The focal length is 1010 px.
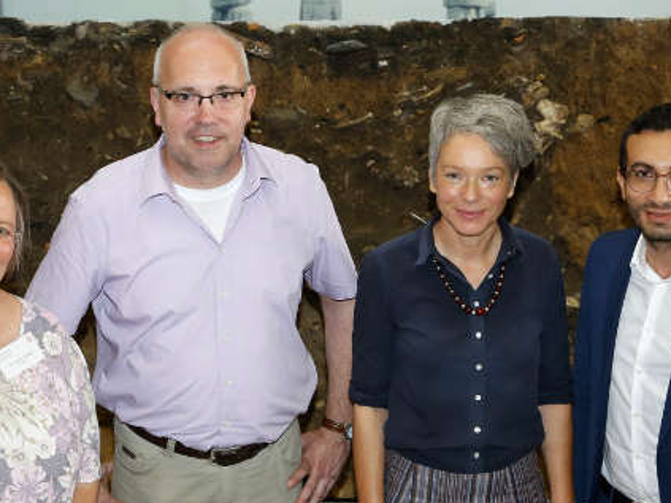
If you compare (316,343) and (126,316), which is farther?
(316,343)

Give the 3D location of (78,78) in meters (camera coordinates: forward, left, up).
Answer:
(2.67, 0.68, 0.46)

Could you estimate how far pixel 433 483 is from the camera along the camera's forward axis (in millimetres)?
1887

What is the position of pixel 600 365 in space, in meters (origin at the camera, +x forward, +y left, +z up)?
(1.90, -0.49, -0.21)

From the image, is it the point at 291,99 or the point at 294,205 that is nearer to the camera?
the point at 294,205

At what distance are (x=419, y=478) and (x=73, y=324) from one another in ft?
2.42

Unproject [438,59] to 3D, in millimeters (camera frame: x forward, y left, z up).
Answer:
(2671, -264, 494)

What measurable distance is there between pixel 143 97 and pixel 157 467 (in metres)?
1.10

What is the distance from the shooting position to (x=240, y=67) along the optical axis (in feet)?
6.28

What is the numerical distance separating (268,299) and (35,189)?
100 cm

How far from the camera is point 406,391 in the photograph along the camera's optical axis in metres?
1.88

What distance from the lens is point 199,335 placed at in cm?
195

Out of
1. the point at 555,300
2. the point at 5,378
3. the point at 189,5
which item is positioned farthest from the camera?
the point at 189,5

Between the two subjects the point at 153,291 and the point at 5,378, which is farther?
the point at 153,291

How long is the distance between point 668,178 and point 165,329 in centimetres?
95

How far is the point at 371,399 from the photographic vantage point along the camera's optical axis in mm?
1914

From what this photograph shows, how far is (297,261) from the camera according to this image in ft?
6.73

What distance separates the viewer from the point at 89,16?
14.0 ft

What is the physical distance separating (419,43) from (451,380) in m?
1.13

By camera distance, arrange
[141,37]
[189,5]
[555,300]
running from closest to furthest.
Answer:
[555,300] → [141,37] → [189,5]

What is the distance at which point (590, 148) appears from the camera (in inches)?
105

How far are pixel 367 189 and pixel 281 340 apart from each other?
79 centimetres

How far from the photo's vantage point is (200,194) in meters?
1.99
